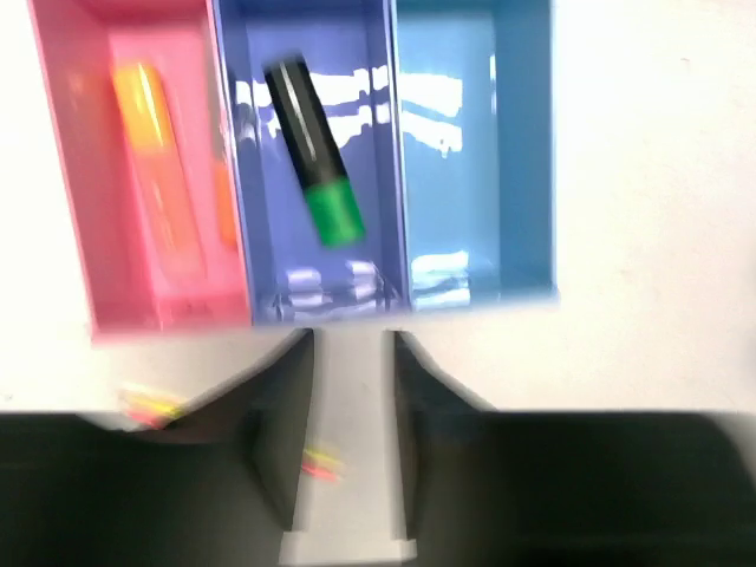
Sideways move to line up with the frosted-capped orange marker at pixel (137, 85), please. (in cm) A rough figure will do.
left: 12 cm
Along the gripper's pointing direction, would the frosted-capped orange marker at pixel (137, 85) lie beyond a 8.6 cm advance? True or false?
true
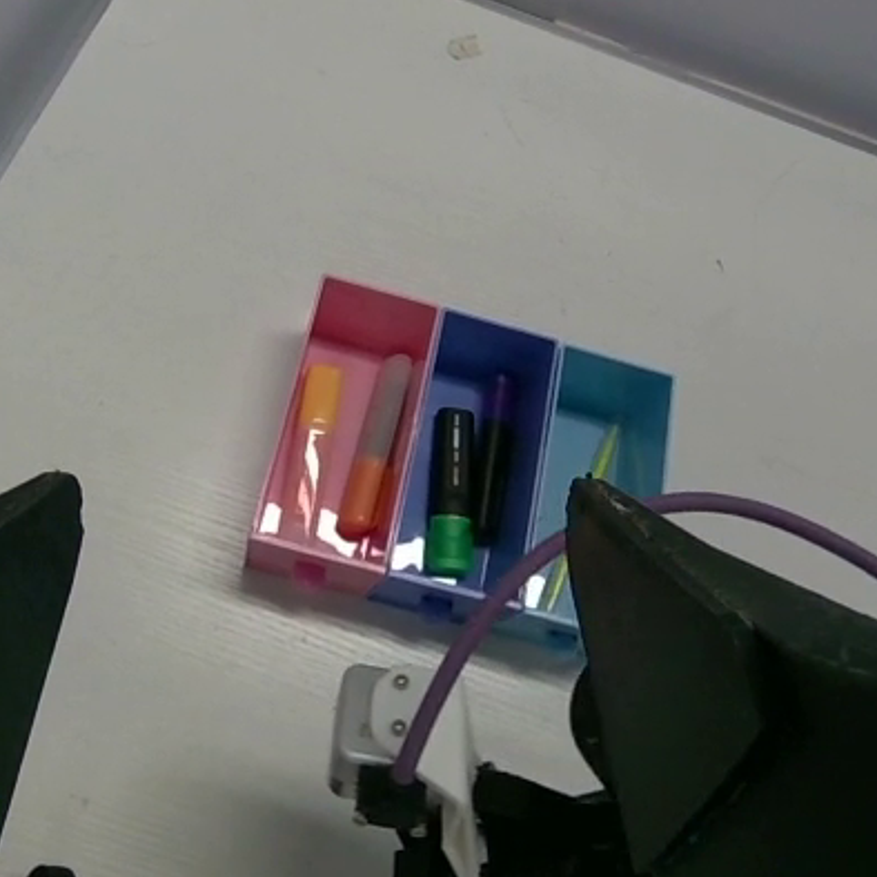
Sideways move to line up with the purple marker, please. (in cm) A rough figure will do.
right: 9 cm
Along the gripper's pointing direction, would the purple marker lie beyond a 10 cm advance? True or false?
true
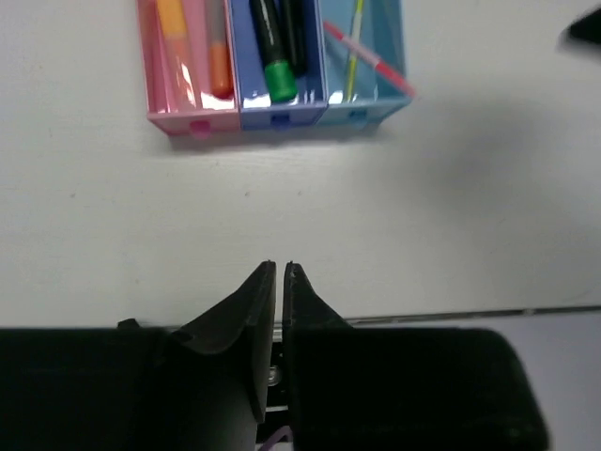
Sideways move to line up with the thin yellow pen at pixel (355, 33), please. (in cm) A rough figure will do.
right: 7 cm
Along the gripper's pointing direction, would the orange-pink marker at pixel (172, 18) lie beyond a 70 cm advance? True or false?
false
